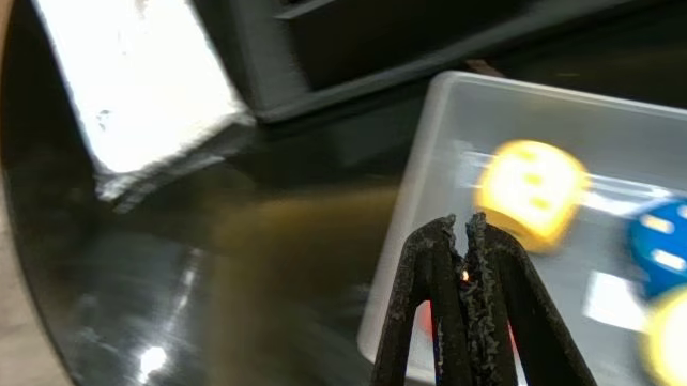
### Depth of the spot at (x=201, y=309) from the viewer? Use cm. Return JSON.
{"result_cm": 44.4}

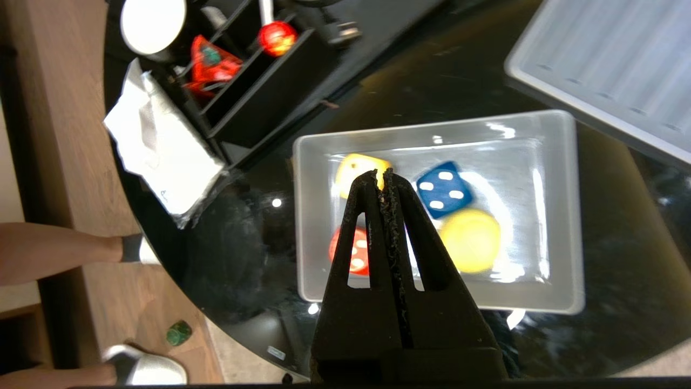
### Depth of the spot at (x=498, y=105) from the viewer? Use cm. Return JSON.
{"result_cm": 38.2}

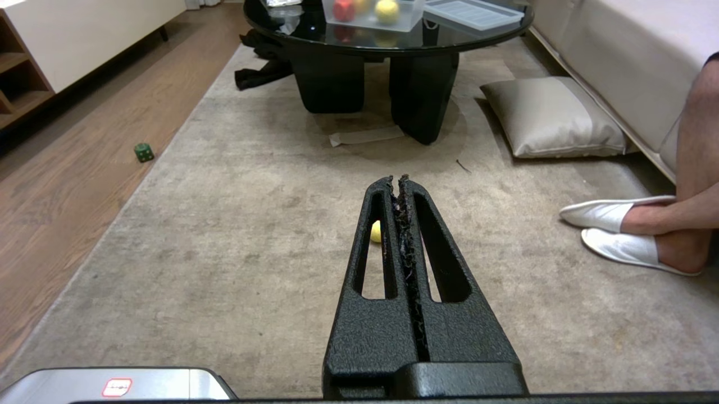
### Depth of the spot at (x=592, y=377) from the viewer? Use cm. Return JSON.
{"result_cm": 68.0}

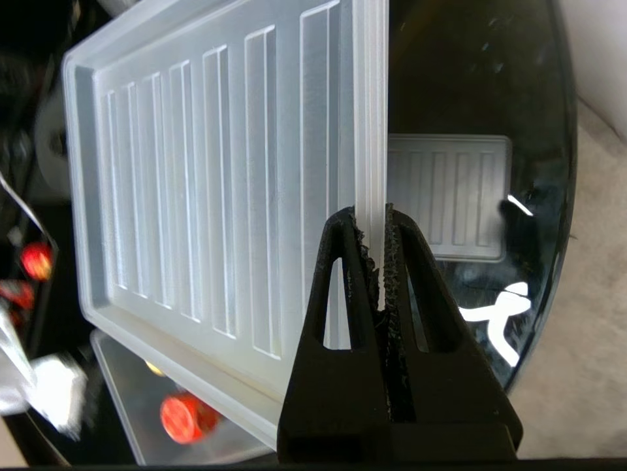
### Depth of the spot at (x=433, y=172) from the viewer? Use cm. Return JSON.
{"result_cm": 35.7}

